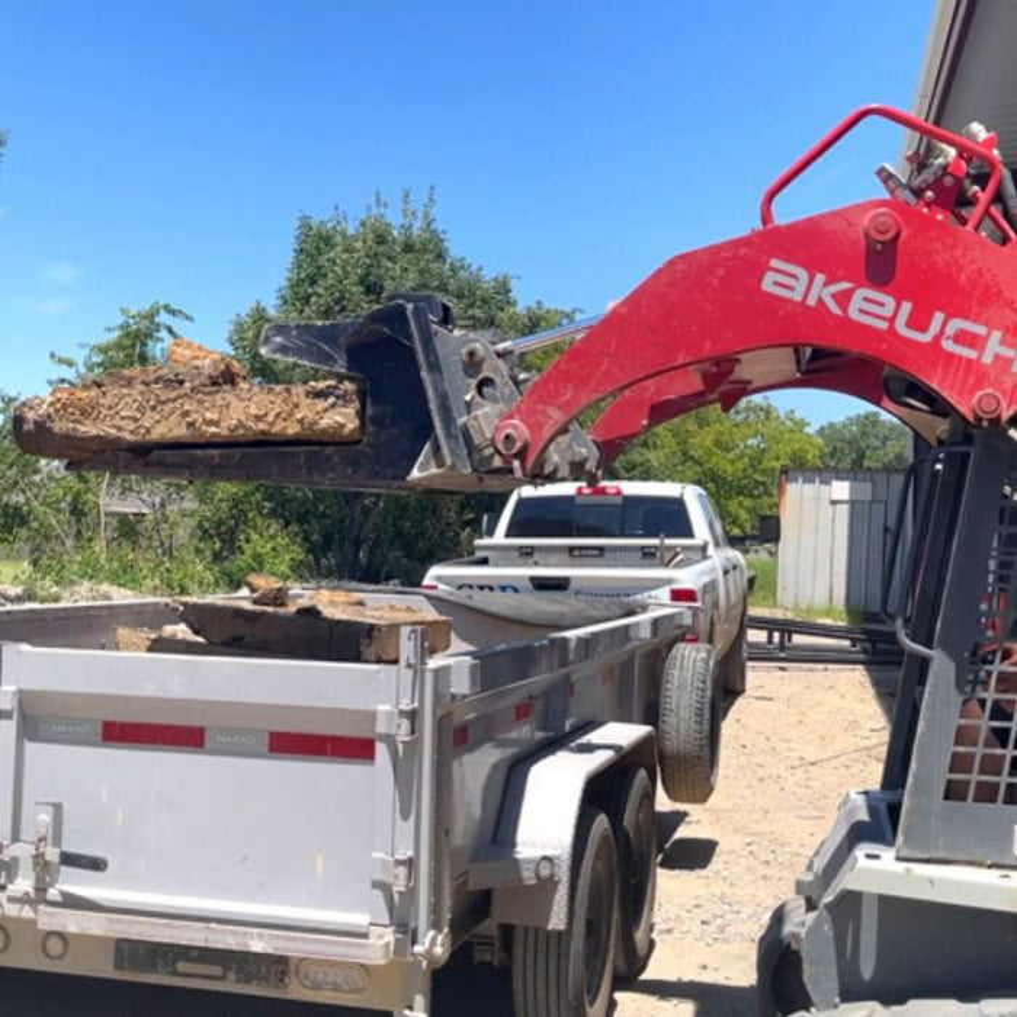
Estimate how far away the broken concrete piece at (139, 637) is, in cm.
537.1
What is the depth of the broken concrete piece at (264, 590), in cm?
591.0
